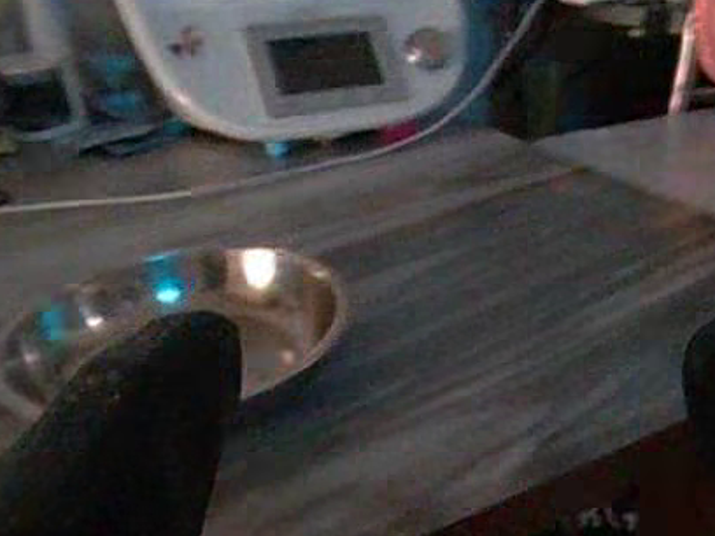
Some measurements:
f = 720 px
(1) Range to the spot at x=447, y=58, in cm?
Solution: Approx. 60.7 cm
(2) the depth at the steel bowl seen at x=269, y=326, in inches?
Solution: Approx. 12.4 in
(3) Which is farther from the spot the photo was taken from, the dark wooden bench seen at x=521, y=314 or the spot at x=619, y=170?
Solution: The spot at x=619, y=170
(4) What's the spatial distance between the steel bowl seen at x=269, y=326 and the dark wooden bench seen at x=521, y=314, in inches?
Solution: Approx. 4.8 in
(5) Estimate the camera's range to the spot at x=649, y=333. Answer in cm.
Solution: Approx. 32.1 cm
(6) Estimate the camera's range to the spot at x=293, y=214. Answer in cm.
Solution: Approx. 47.3 cm
